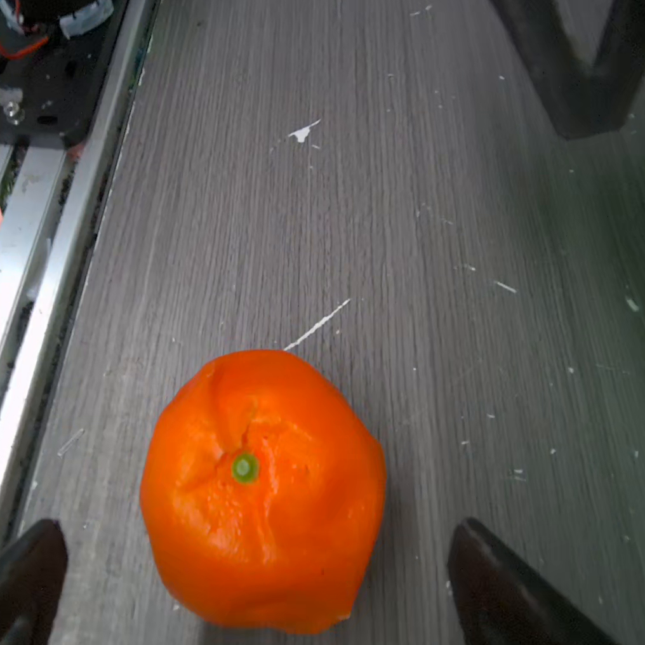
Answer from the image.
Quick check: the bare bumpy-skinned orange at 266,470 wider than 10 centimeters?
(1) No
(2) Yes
1
